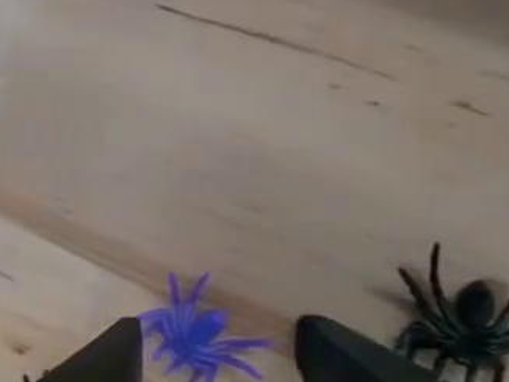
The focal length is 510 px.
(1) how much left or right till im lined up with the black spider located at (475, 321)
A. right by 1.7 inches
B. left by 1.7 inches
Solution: A.
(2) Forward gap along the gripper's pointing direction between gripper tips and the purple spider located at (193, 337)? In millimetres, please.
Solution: 5 millimetres
